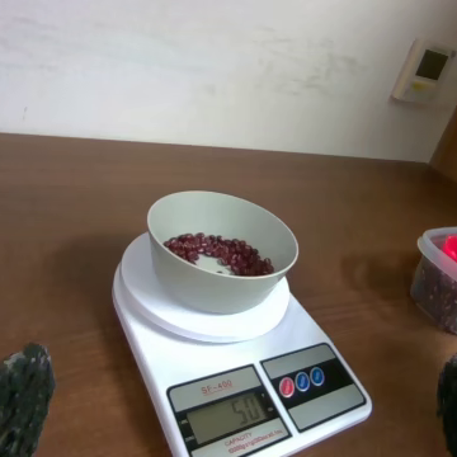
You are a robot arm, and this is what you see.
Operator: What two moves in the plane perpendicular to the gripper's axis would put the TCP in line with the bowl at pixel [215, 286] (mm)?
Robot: To center the bowl at pixel [215, 286] on the tool axis, the gripper moves 25 mm to the left and 85 mm down.
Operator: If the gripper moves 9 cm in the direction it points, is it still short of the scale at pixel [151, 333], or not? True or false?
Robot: True
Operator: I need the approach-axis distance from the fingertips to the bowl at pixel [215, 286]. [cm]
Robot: Estimated 16.3 cm.
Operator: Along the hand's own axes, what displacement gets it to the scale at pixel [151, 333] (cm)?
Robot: Shift 7.2 cm to the left, 12.2 cm down and 15.9 cm forward.
